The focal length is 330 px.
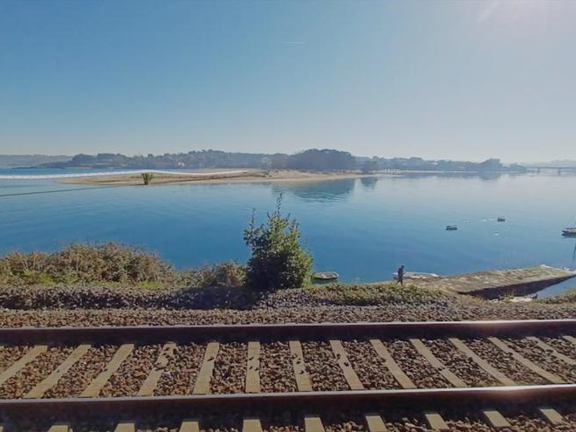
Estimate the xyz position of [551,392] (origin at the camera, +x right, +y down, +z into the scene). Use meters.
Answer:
(2.70, 1.82, 3.48)

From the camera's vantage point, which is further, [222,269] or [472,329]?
[222,269]

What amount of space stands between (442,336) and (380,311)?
1079mm

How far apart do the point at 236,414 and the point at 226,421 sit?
0.38 ft

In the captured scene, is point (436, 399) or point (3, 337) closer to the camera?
point (436, 399)

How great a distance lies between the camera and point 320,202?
2218 inches

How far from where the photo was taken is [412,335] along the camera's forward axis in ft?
15.4

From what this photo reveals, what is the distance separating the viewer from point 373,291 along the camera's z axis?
6948 mm

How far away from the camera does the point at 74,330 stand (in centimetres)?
428

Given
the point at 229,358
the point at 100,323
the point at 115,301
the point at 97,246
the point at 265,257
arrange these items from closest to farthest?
1. the point at 229,358
2. the point at 100,323
3. the point at 115,301
4. the point at 265,257
5. the point at 97,246

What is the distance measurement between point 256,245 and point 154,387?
209 inches

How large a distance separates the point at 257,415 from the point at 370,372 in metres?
1.41

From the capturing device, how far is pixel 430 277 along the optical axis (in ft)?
57.2

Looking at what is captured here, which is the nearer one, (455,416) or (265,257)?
(455,416)

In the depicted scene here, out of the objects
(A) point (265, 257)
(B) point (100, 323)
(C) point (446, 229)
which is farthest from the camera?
(C) point (446, 229)

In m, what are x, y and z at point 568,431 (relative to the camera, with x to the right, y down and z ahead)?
(2.56, 1.98, 3.10)

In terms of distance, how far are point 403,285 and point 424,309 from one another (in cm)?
188

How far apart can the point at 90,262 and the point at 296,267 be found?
614 centimetres

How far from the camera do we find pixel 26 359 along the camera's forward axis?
12.6ft

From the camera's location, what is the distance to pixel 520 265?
2596cm

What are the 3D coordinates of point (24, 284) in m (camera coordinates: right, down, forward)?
(-5.78, 1.51, 6.90)

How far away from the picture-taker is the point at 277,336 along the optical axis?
14.7 feet

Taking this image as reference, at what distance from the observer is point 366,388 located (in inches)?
137
